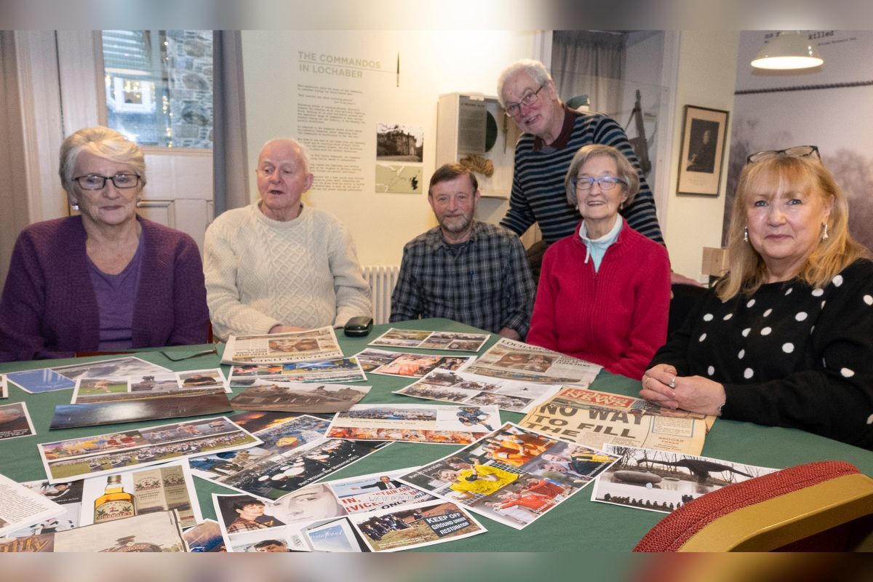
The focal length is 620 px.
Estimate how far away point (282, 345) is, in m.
1.618
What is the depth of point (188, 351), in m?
1.543
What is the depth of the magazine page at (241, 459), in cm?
95.8
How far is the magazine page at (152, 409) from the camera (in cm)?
111.9
